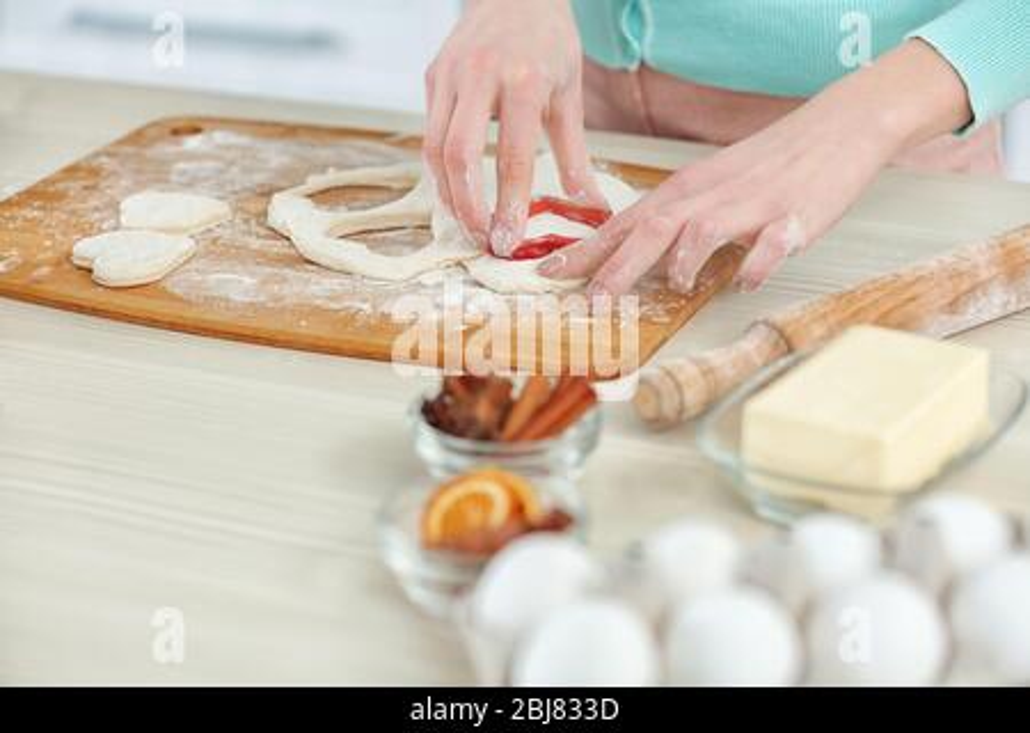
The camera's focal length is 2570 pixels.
In this image, the depth of the block of butter at (870, 411) is roughly 108 centimeters.
The distance from the spot at pixel (555, 83) to the white egg at (589, 649) is 57 centimeters.
In camera coordinates, the white egg at (589, 649) has a depth of 95 centimeters.
